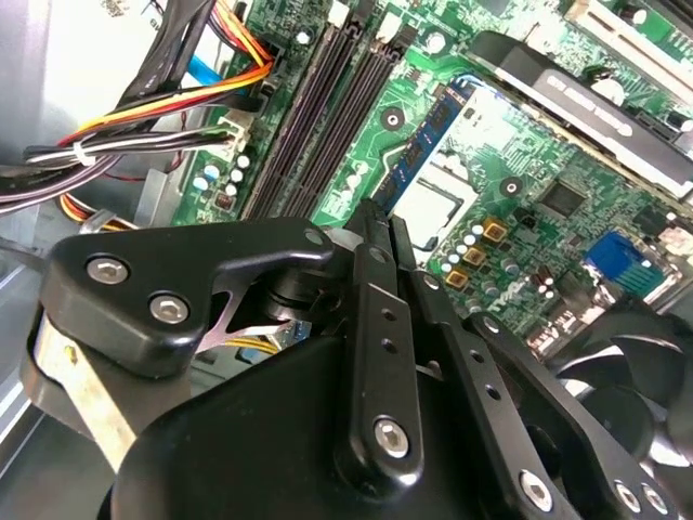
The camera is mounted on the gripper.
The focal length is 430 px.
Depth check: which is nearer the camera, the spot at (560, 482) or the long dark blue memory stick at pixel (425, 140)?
The spot at (560, 482) is closest.

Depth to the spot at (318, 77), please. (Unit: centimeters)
Around 19.4 centimeters.

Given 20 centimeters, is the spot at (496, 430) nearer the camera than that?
yep

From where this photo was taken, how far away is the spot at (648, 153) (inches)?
Somewhere near 5.8 inches.

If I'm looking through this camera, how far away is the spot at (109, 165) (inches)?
7.1 inches or so.

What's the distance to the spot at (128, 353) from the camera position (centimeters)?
Roughly 7.0 centimeters from the viewpoint.

